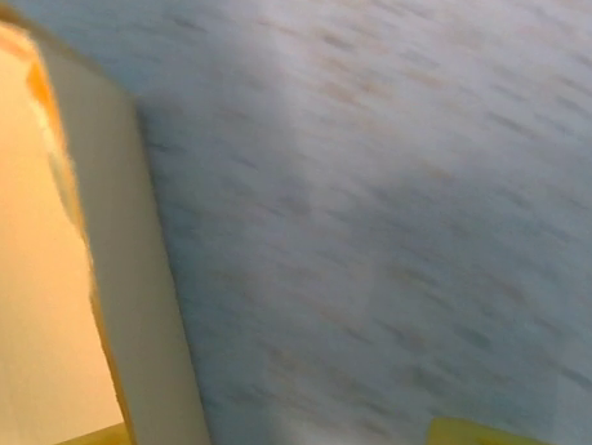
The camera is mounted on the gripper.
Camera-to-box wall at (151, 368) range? From the lens, the box wall at (151, 368) is about 8.4 centimetres away.
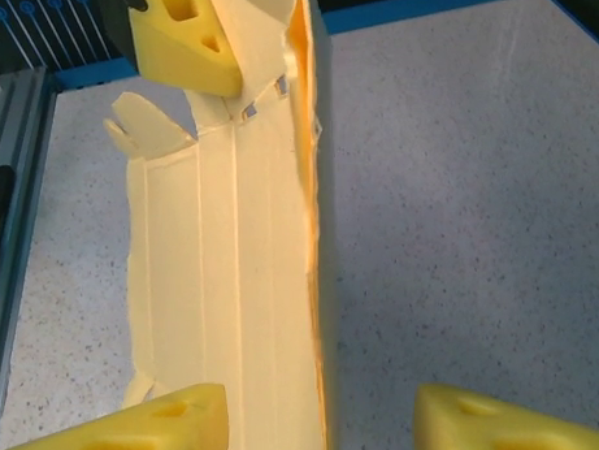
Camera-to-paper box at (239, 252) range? From the lens, the paper box at (239, 252) is about 19.8 centimetres away.
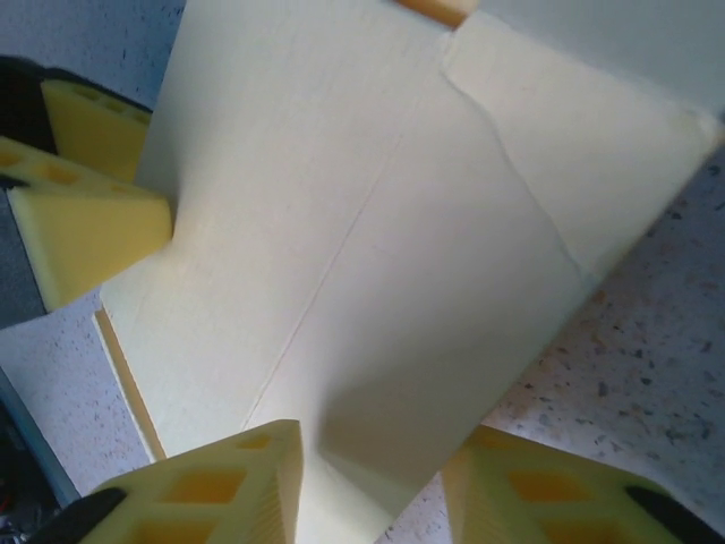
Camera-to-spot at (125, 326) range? From the lens, the spot at (125, 326) is about 16.5 centimetres away.
